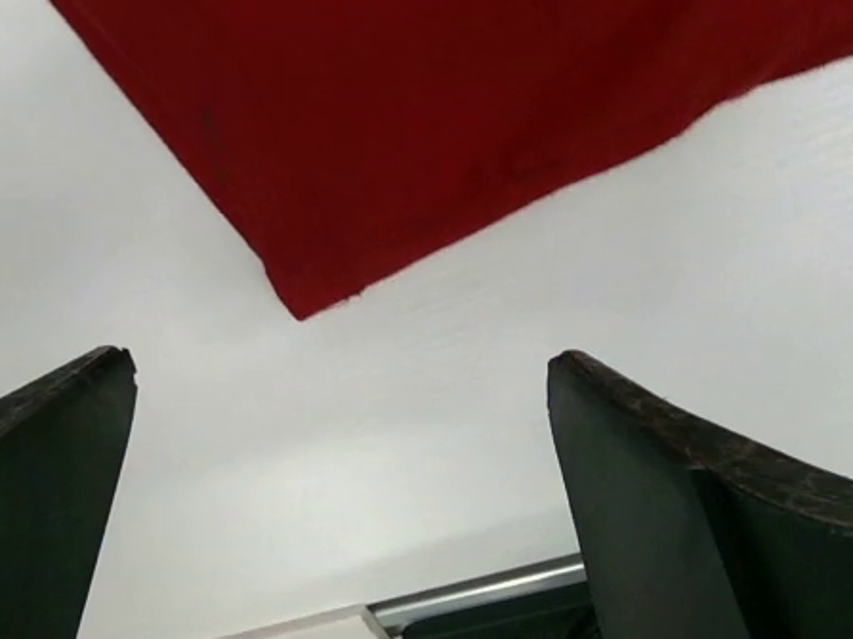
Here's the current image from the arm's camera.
How much reach is still needed along the approach axis to get level with the flat dark red cloth t-shirt seen at (479, 12) (inches)?
About 3.7 inches.
So is the flat dark red cloth t-shirt seen at (479, 12) left of the fingers, or right of them?
For the flat dark red cloth t-shirt seen at (479, 12), it's right.
